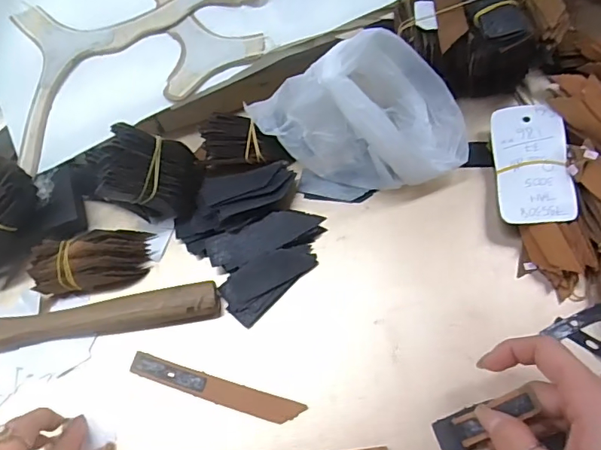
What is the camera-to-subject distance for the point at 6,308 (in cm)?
38.6

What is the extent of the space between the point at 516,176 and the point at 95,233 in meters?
0.322

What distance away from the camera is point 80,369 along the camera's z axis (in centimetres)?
35.5

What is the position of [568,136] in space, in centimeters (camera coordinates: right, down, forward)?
(20.7, -6.8, 37.9)

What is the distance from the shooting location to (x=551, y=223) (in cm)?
35.3

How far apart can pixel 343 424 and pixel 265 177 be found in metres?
0.191

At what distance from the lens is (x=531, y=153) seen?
0.376 metres

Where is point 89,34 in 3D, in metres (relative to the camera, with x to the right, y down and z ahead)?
(-0.192, -0.173, 0.446)

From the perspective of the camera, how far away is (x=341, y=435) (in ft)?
1.058

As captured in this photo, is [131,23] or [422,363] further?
[131,23]

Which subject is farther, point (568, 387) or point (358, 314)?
point (358, 314)

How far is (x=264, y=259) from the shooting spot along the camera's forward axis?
14.47 inches

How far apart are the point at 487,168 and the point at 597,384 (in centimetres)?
19.7

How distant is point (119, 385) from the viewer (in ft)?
1.141

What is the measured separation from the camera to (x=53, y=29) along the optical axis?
450 millimetres

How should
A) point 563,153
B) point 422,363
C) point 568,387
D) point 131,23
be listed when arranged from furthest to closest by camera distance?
point 131,23 > point 563,153 > point 422,363 > point 568,387

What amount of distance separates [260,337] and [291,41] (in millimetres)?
242

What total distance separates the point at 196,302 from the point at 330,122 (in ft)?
0.543

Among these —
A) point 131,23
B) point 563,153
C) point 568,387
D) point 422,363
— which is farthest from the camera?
point 131,23

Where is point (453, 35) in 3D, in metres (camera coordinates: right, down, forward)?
(0.118, -0.147, 0.381)

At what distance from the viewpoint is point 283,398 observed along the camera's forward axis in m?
0.337

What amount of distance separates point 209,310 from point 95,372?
9.4 centimetres

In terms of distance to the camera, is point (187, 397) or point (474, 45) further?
point (474, 45)
